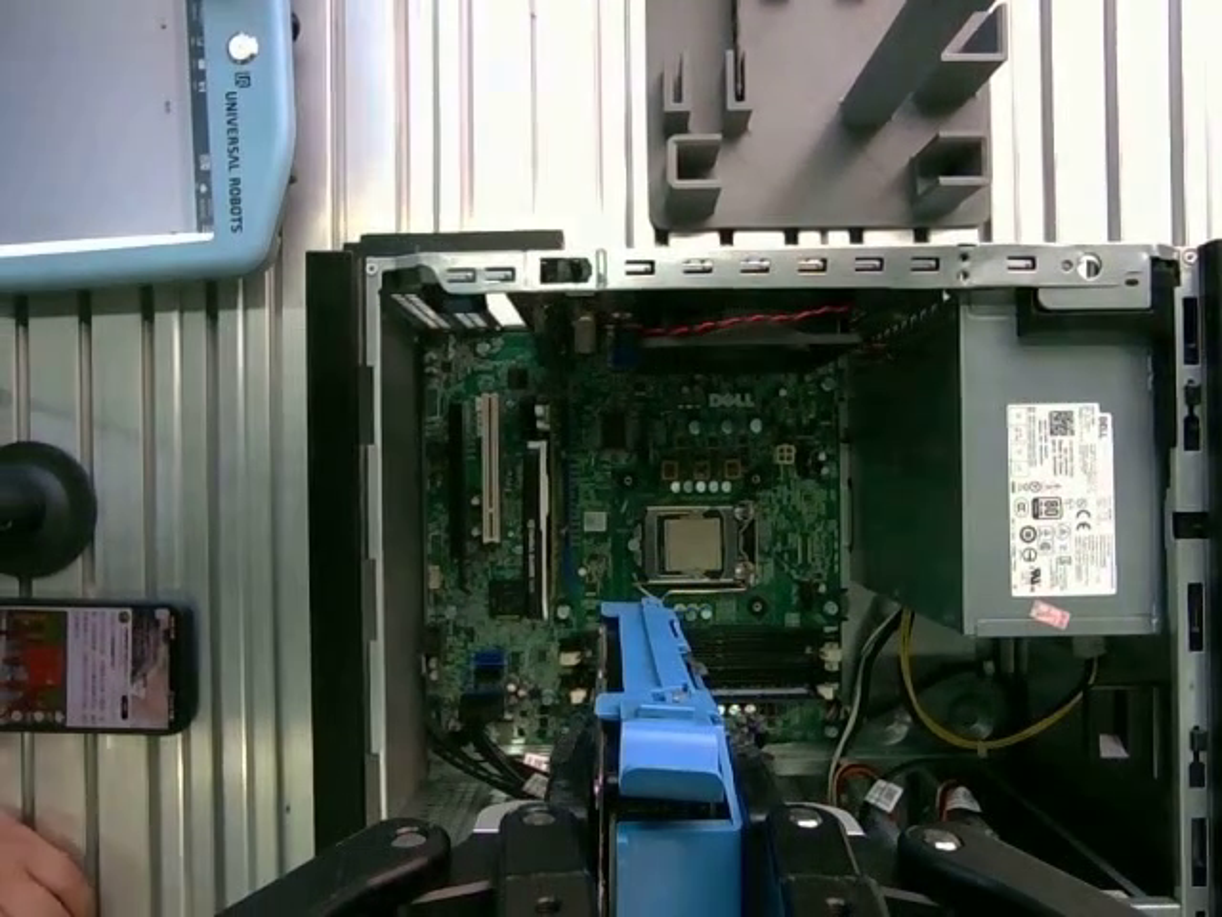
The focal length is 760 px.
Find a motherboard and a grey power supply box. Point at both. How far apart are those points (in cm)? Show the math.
Motherboard: at (631, 480), depth ≈ 44.2 cm
Grey power supply box: at (1001, 488), depth ≈ 30.2 cm
Difference in the image plane ≈ 14.6 cm
Depth difference = 44.2 - 30.2 = 14.0 cm
Total distance = sqrt(difference in the image plane^2 + depth difference^2) = sqrt(14.6^2 + 14.0^2) = 20.2 cm
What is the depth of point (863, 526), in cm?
43.1
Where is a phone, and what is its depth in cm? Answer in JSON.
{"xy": [90, 667], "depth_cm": 45.0}
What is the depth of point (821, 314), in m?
0.30
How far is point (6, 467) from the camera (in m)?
0.45
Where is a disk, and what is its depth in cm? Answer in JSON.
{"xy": [657, 734], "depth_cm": 13.3}
